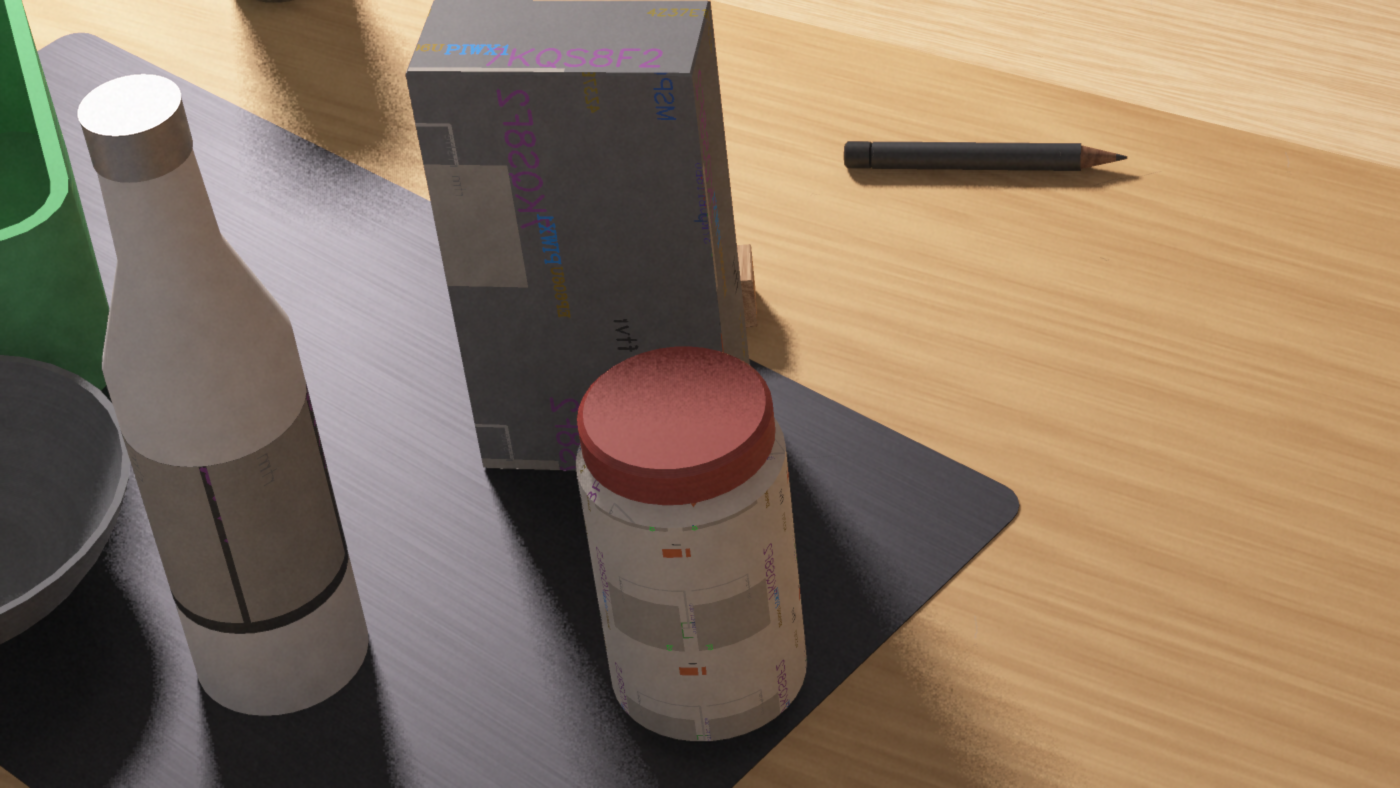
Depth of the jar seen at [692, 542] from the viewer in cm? 83.8 cm
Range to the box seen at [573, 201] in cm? 92.4 cm
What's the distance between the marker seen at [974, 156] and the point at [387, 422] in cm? 26.3 cm
